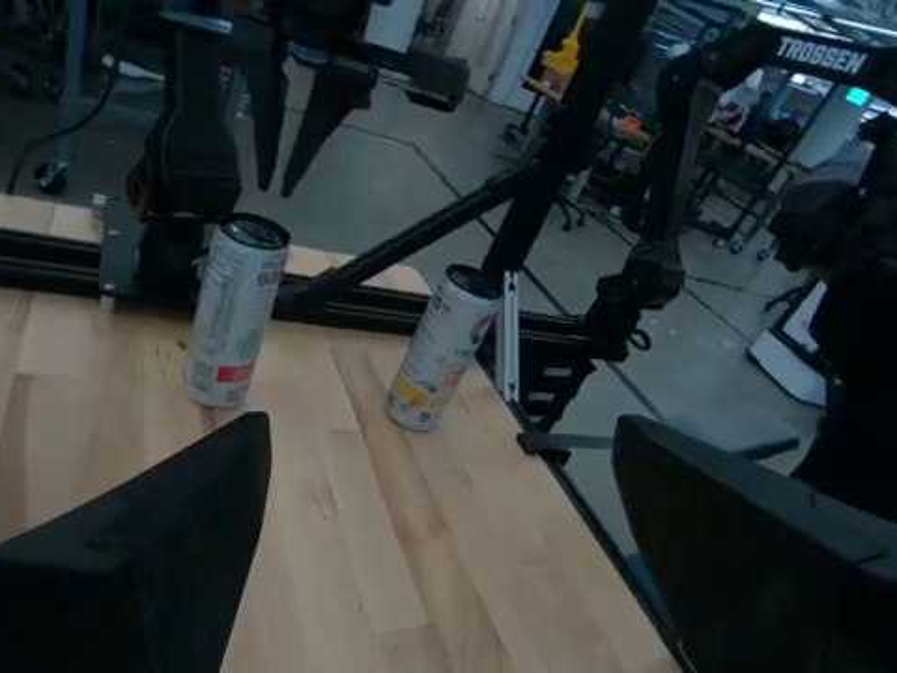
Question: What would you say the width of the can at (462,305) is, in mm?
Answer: Approximately 55 millimetres

